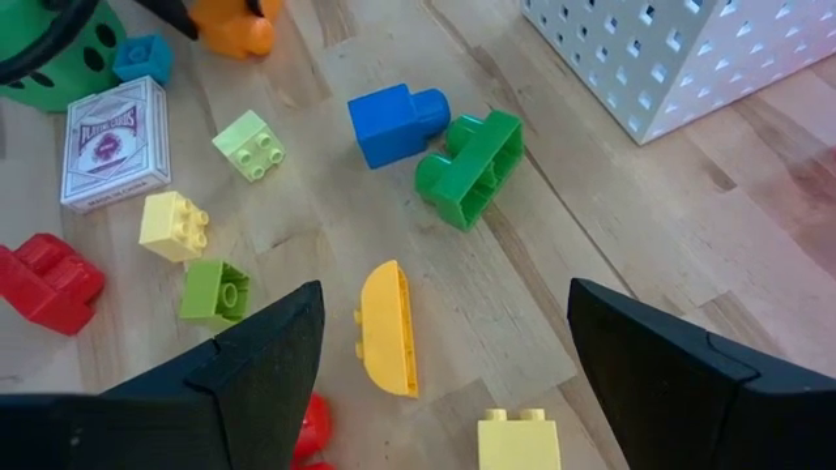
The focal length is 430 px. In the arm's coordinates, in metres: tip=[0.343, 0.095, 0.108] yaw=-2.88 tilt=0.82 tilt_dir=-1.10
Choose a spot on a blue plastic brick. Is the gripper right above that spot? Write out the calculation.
Blue plastic brick: pixel (399, 118)
Going straight down, the gripper lands at: (489, 367)
Offset right in the picture ≈ -0.042 m
Offset up in the picture ≈ 0.138 m
Picture right, in the arm's axes = (cos(yaw), sin(yaw)) = (cos(-2.88), sin(-2.88)) = (-0.966, -0.259)
Picture up, in the arm's axes = (-sin(yaw), cos(yaw)) = (0.259, -0.966)
Move = offset right * picture right + offset up * picture up = -0.042 * (-0.966, -0.259) + 0.138 * (0.259, -0.966) = (0.076, -0.122) m
New position = tip + move = (0.343, 0.095) + (0.076, -0.122) = (0.419, -0.027) m
Distance to move = sqrt(0.076^2 + (-0.122)^2) = 0.144 m
Lined up (within 0.02 m)? 0.144 >= 0.02, so no
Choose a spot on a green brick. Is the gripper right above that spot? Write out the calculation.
Green brick: pixel (460, 180)
Going straight down, the gripper lands at: (489, 367)
Offset right in the picture ≈ -0.008 m
Offset up in the picture ≈ 0.091 m
Picture right, in the arm's axes = (cos(yaw), sin(yaw)) = (cos(-2.88), sin(-2.88)) = (-0.966, -0.259)
Picture up, in the arm's axes = (-sin(yaw), cos(yaw)) = (0.259, -0.966)
Move = offset right * picture right + offset up * picture up = -0.008 * (-0.966, -0.259) + 0.091 * (0.259, -0.966) = (0.031, -0.086) m
New position = tip + move = (0.343, 0.095) + (0.031, -0.086) = (0.374, 0.009) m
Distance to move = sqrt(0.031^2 + (-0.086)^2) = 0.091 m
Lined up (within 0.02 m)? 0.091 >= 0.02, so no
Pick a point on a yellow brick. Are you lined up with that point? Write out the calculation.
Yellow brick: pixel (173, 233)
Going straight down, the gripper lands at: (489, 367)
Offset right in the picture ≈ -0.172 m
Offset up in the picture ≈ 0.072 m
Picture right, in the arm's axes = (cos(yaw), sin(yaw)) = (cos(-2.88), sin(-2.88)) = (-0.966, -0.259)
Picture up, in the arm's axes = (-sin(yaw), cos(yaw)) = (0.259, -0.966)
Move = offset right * picture right + offset up * picture up = -0.172 * (-0.966, -0.259) + 0.072 * (0.259, -0.966) = (0.185, -0.025) m
New position = tip + move = (0.343, 0.095) + (0.185, -0.025) = (0.528, 0.070) m
Distance to move = sqrt(0.185^2 + (-0.025)^2) = 0.187 m
Lined up (within 0.02 m)? 0.187 >= 0.02, so no
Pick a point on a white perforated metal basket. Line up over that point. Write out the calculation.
White perforated metal basket: pixel (669, 58)
Going straight down, the gripper lands at: (489, 367)
Offset right in the picture ≈ 0.096 m
Offset up in the picture ≈ 0.131 m
Picture right, in the arm's axes = (cos(yaw), sin(yaw)) = (cos(-2.88), sin(-2.88)) = (-0.966, -0.259)
Picture up, in the arm's axes = (-sin(yaw), cos(yaw)) = (0.259, -0.966)
Move = offset right * picture right + offset up * picture up = 0.096 * (-0.966, -0.259) + 0.131 * (0.259, -0.966) = (-0.059, -0.151) m
New position = tip + move = (0.343, 0.095) + (-0.059, -0.151) = (0.284, -0.056) m
Distance to move = sqrt((-0.059)^2 + (-0.151)^2) = 0.162 m
Lined up before the move (within 0.02 m)? 0.162 >= 0.02, so no
